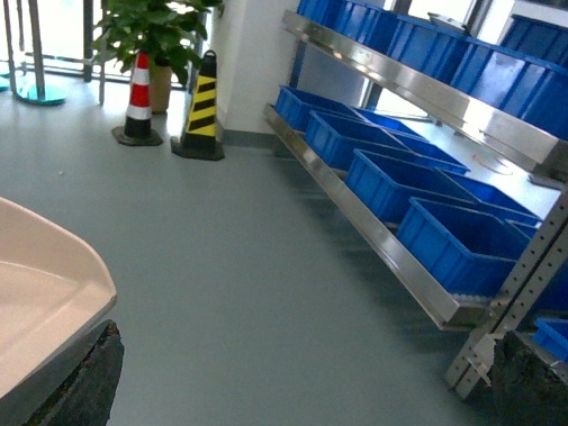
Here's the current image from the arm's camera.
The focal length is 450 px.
- i need the depth for point (502, 111)
- 1.30 m
- Can you tell if point (459, 262) is more than 3 m away from the camera? Reply YES or NO.
- NO
- please estimate depth for point (415, 252)
- 1.65 m
- Judge whether point (77, 263) lies more than 0.1 m away from the camera. Reply YES or NO.
- YES
- please estimate depth for point (530, 79)
- 1.27 m
- Point (348, 152) is how far from the camera?
- 2.21 m
- is the camera less than 0.11 m away from point (37, 254)
Reply YES or NO.
- NO
- Between point (415, 252) and point (502, 111), how far is it?
- 0.57 m
